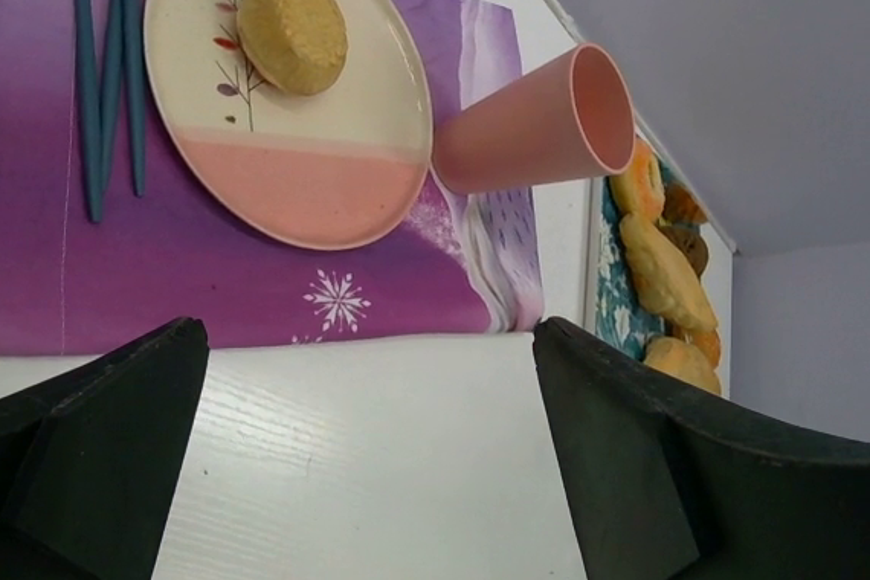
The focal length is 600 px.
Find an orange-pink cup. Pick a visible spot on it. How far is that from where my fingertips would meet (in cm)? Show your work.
Where the fingertips would meet: pixel (369, 324), depth ≈ 14.9 cm
Orange-pink cup: pixel (527, 136), depth ≈ 38.2 cm
Ahead = object depth − fingertip depth = 38.2 − 14.9 = 23.3 cm
Right of the fingertips ≈ 9.2 cm
Down from the fingertips ≈ -9.5 cm
Total distance = √(ahead² + right² + down²) = √(23.3² + 9.2² + (-9.5)²) = 26.8 cm
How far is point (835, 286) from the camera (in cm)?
86.8
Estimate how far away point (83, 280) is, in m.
0.266
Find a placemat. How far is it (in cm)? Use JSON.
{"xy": [8, 190], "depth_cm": 25.1}
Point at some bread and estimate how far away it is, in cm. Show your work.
Pixel: (293, 34)
Edges: (242, 49), (343, 24)
Apparent size = √((343 − 242)² + (49 − 24)²) = 104 px
True size ≈ 5.9 cm
Distance = focal length × true size / apparent size = 600 × 5.9 / 104 = 34.0 cm
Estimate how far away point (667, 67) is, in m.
0.695
